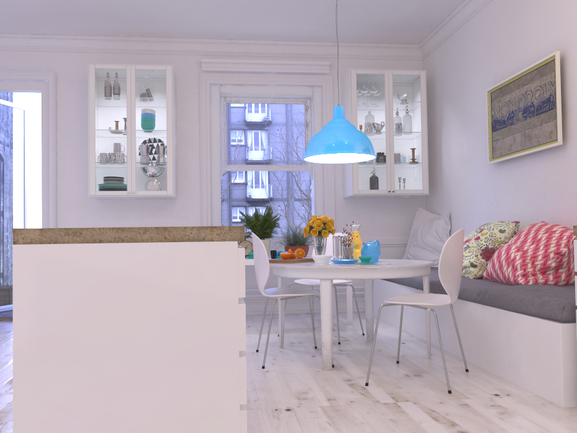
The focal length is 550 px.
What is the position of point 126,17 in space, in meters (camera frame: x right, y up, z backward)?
(-1.54, 1.90, -5.22)

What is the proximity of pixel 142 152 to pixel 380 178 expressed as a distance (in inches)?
95.1

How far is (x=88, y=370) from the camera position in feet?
5.07

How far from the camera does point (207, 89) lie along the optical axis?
589cm

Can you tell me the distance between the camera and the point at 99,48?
575 cm

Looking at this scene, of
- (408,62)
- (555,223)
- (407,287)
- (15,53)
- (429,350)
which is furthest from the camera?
(408,62)

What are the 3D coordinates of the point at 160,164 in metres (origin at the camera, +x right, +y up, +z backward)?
(-1.26, 0.51, -5.40)

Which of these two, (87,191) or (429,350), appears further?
(87,191)

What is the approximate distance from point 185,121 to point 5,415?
385 centimetres

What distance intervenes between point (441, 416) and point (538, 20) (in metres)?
3.01

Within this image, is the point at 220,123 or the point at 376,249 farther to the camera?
the point at 220,123

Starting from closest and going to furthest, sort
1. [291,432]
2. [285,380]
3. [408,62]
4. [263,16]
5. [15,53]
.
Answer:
[291,432] → [285,380] → [263,16] → [15,53] → [408,62]

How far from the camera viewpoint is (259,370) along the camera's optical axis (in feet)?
10.9

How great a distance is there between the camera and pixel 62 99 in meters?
5.69

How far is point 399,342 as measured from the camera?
11.4 ft

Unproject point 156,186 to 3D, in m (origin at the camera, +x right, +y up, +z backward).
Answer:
(-1.30, 0.30, -5.39)

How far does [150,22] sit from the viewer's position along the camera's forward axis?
5369 millimetres

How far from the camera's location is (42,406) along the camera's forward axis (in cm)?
153

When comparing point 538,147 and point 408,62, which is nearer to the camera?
point 538,147

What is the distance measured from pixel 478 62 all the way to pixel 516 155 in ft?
3.81

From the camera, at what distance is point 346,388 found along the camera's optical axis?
292 centimetres

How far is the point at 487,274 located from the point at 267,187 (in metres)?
5.84

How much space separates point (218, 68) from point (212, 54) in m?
0.20
